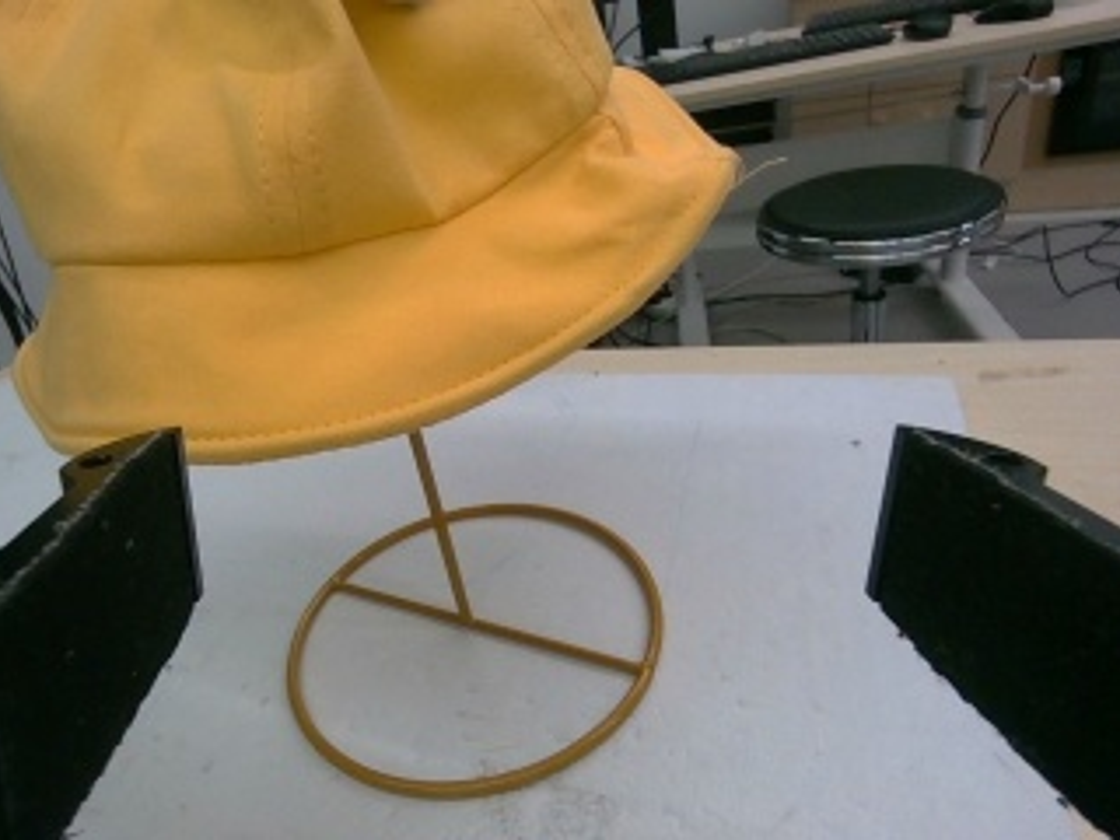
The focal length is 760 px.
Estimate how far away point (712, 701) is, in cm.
26.7
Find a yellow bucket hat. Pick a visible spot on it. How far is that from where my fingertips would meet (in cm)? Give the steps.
Where the fingertips would meet: at (511, 463), depth ≈ 11.2 cm
Yellow bucket hat: at (323, 211), depth ≈ 16.5 cm
Forward = object depth − fingertip depth = 16.5 − 11.2 = 5.3 cm
Right of the fingertips ≈ -3.7 cm
Down from the fingertips ≈ -5.2 cm
Distance = √(forward² + right² + down²) = √(5.3² + (-3.7)² + (-5.2)²) = 8.3 cm
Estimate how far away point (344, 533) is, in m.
0.40
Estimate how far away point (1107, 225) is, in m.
1.92
